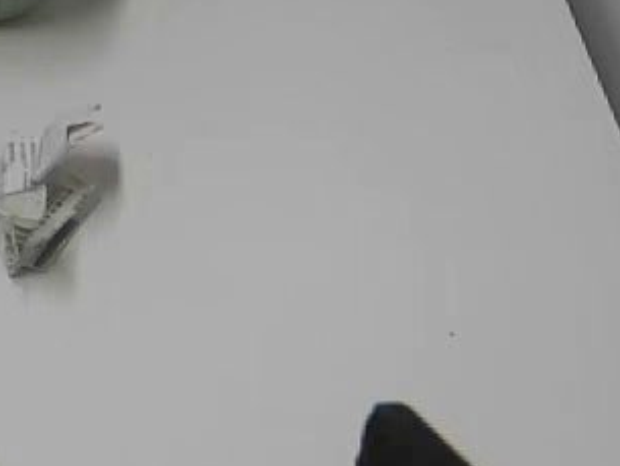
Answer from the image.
- the spot at pixel (x=501, y=129)-the spot at pixel (x=594, y=422) closer to camera: The spot at pixel (x=594, y=422).
- the spot at pixel (x=305, y=135) range from camera: 48.6 centimeters.
- the spot at pixel (x=513, y=426) depth: 40.3 centimeters.
- the spot at pixel (x=503, y=60) depth value: 54.8 centimeters.
- depth at the spot at pixel (x=555, y=428): 40.6 centimeters.
- the spot at pixel (x=525, y=72) depth (from camera): 54.5 centimeters.
- spatial distance the spot at pixel (x=305, y=135) to the spot at pixel (x=501, y=129): 9.9 centimeters.
